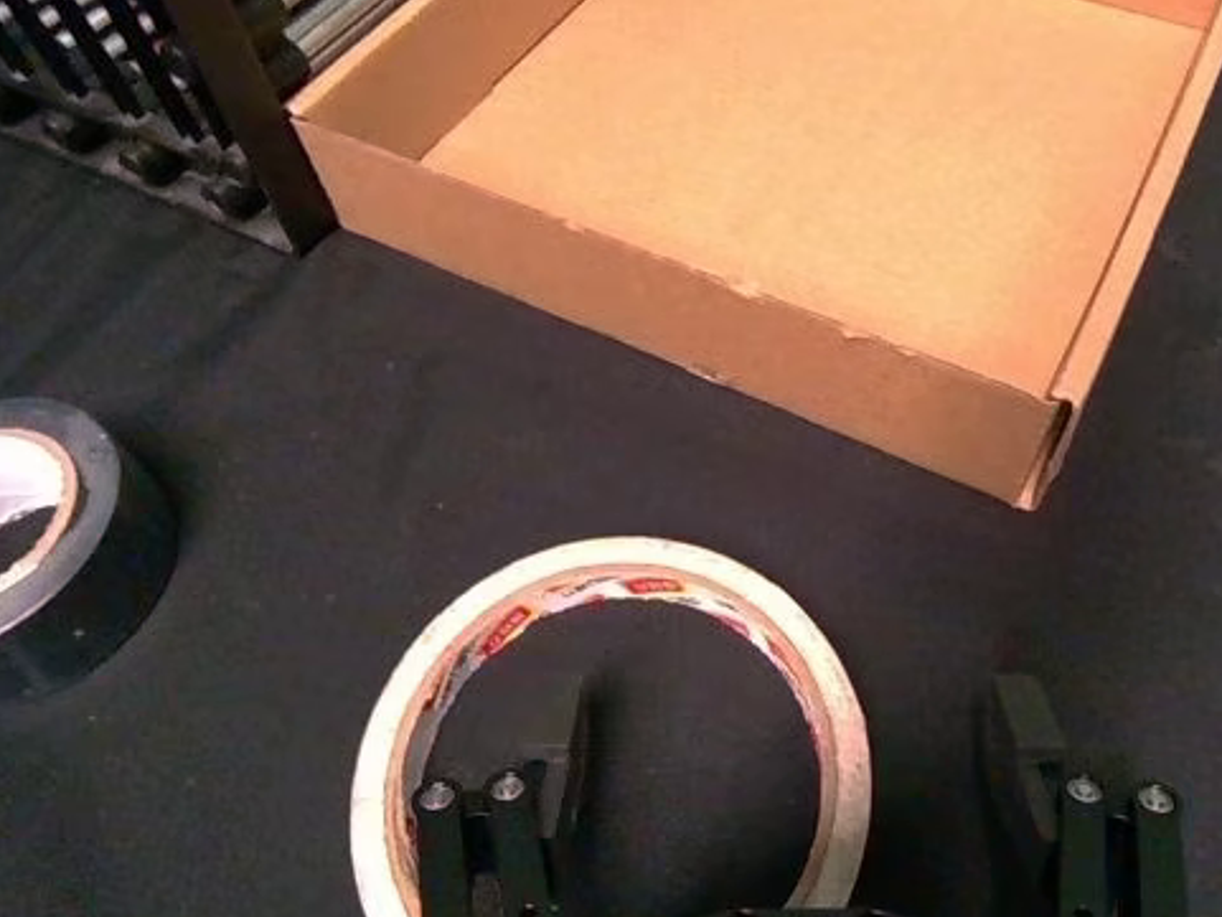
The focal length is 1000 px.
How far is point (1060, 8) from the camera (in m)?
0.324
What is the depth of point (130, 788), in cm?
18.7
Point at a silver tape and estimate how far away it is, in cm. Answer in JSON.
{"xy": [52, 595], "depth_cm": 18.6}
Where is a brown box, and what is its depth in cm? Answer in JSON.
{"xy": [671, 290], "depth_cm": 22.0}
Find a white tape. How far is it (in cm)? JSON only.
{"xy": [443, 671], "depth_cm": 19.3}
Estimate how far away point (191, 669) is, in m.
0.201
